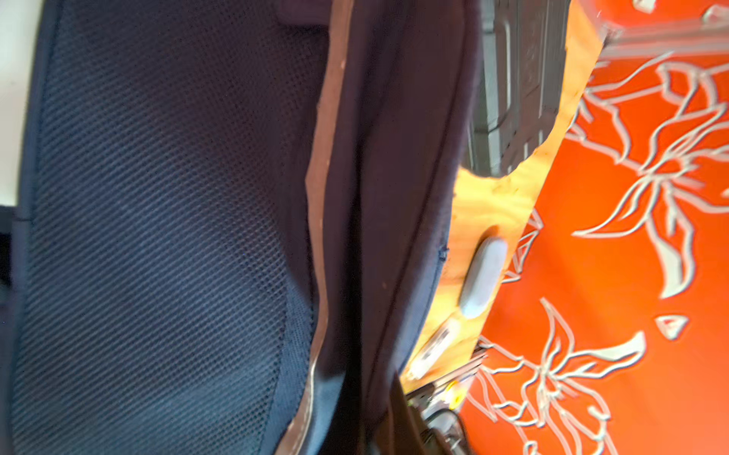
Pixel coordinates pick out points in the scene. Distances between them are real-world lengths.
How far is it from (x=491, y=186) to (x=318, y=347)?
42.4 cm

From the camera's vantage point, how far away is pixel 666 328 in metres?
0.458

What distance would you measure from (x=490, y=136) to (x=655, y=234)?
453mm

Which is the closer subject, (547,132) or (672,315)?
(547,132)

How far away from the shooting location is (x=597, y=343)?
53.7 centimetres

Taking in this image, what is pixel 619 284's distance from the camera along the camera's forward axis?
51.1cm

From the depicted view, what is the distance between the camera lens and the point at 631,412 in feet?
1.614

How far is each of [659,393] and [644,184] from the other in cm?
36.1

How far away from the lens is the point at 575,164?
1.882 feet

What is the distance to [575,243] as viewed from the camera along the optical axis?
0.571 meters

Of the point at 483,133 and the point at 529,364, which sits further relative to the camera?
the point at 529,364

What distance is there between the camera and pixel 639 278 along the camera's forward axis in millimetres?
488

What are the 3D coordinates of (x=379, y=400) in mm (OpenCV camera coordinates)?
(3, 45, 68)

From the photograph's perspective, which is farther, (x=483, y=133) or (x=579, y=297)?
(x=579, y=297)

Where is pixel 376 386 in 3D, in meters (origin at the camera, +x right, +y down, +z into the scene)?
(0.002, 0.043, 0.070)

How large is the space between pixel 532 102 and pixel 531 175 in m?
0.252

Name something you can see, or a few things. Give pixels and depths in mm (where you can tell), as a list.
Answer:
- mesh back panel [158,236]
- clear bottle [434,351]
- grey cylinder [483,276]: 484 mm

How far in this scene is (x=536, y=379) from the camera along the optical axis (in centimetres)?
62.8
